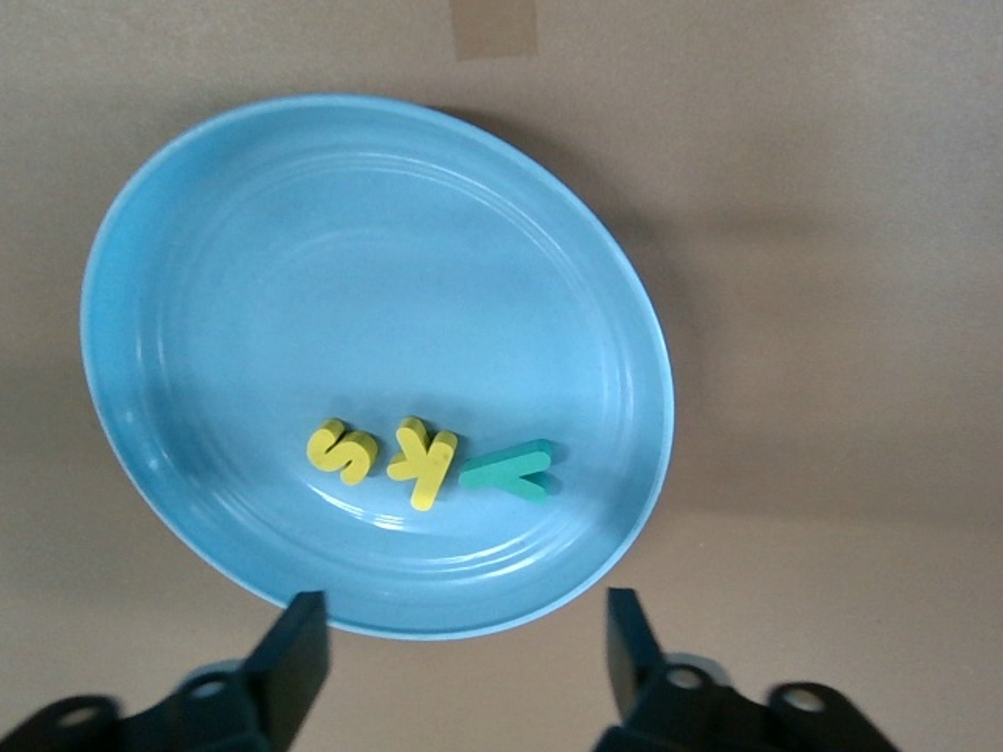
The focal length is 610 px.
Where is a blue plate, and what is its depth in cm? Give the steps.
Pixel: (314, 265)
Edge pixels: (120, 195), (635, 538)
Apparent size = √((635 - 120)² + (538 - 195)²) = 619 px
Real size ≈ 19.2 cm
Distance = focal length · real size / apparent size = 610 · 19.2 / 619 = 18.9 cm
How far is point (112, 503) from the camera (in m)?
0.27
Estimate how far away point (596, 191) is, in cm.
18.7
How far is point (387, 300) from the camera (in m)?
0.21
